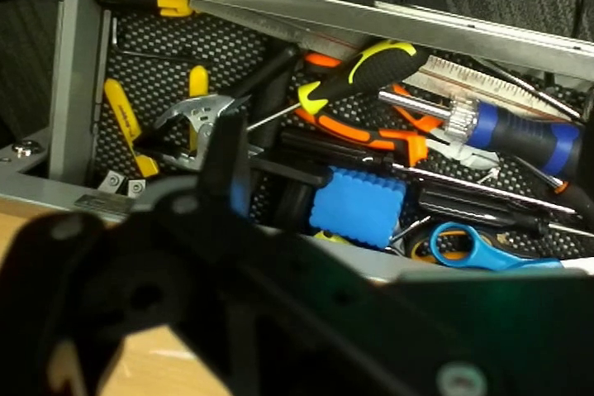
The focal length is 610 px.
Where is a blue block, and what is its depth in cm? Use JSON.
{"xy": [356, 209], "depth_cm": 46.1}
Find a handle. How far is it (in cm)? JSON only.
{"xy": [544, 143], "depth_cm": 44.4}
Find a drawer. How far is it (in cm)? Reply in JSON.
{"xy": [48, 170], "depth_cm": 46.6}
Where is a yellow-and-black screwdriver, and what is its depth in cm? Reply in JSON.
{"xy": [389, 60], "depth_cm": 41.0}
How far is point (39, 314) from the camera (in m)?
0.08
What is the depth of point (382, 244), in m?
0.46
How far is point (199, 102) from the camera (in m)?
0.45
